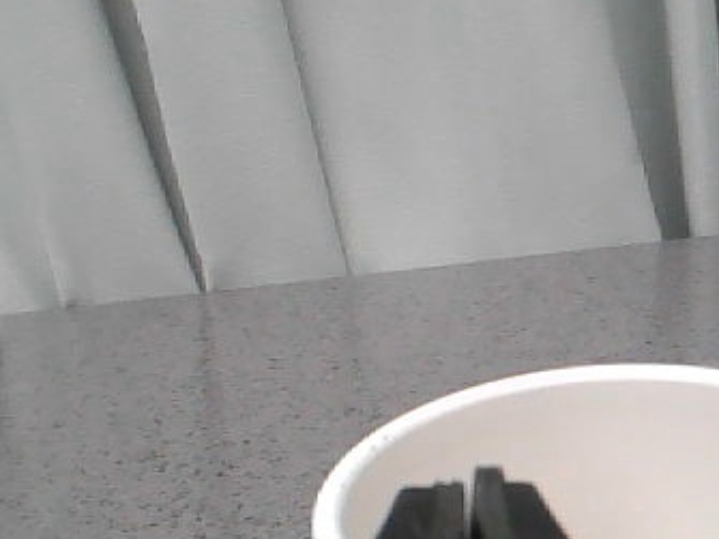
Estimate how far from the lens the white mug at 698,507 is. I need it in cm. Around 20.2 centimeters.
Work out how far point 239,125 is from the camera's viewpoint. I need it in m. That's 0.612 meters.
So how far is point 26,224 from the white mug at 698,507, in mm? That's roughly 532 millimeters.
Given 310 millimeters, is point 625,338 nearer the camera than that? no
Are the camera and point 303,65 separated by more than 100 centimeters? no
